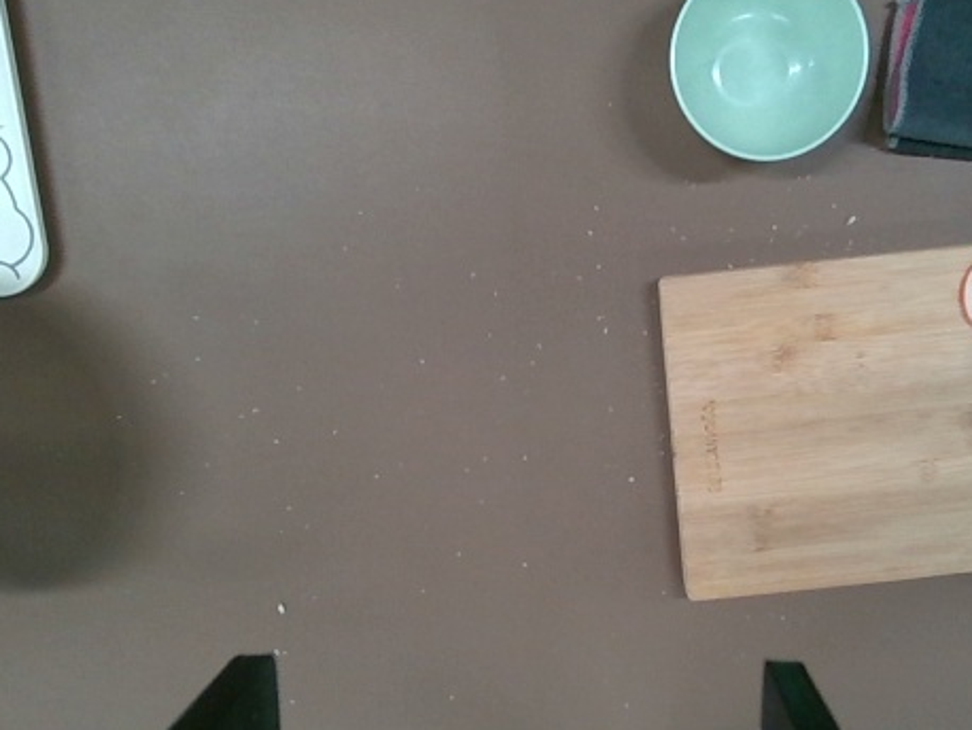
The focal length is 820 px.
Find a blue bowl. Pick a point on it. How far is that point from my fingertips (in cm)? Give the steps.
Where the fingertips would meet: pixel (528, 680), depth ≈ 16.4 cm
Blue bowl: pixel (769, 39), depth ≈ 51.9 cm
Ahead = object depth - fingertip depth = 51.9 - 16.4 = 35.5 cm
Right of the fingertips ≈ 12.9 cm
Down from the fingertips ≈ -27.7 cm
Total distance = √(ahead² + right² + down²) = √(35.5² + 12.9² + (-27.7)²) = 46.8 cm
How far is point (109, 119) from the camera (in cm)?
54.8
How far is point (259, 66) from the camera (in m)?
0.542
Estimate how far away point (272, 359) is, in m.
0.582
